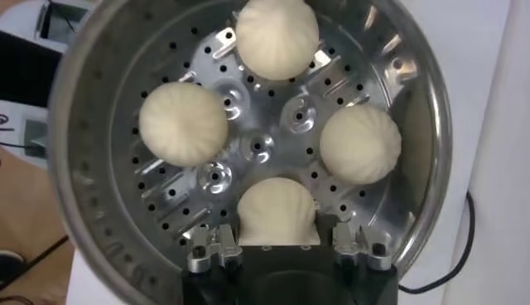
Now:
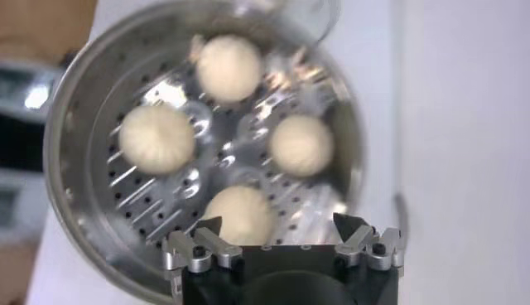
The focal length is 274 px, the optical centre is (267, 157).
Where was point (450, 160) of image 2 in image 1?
out of view
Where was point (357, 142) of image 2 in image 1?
[440, 156]
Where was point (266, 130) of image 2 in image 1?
[317, 119]
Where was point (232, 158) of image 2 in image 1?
[269, 153]
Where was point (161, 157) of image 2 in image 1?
[184, 152]
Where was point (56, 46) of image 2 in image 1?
out of view
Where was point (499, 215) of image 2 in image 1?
out of view
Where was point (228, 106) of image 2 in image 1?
[271, 85]
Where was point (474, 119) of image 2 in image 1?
out of view
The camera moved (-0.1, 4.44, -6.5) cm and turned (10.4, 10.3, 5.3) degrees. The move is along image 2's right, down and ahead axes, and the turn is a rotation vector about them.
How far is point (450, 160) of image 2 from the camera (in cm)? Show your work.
Same point in image 1: out of view, so can't triangulate
Depth ≈ 56.6 cm
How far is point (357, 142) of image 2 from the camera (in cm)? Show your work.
Same point in image 1: (440, 156)
Lens distortion: small
Corrected for the turn = (440, 156) rotated by (-10.4, -10.3, -5.3) degrees = (380, 191)
Disparity in y = 191 − 142 = 49 px
Pixels from centre = 191 − 157 = 34 px
Depth = (focal length × move down − pixels from centre × move ahead) ÷ disparity = (274 × 4.44 − 34 × (-6.5)) ÷ 49 = (1216.56 − (-221)) ÷ 49 = 1437.56 ÷ 49 = 29.3 cm
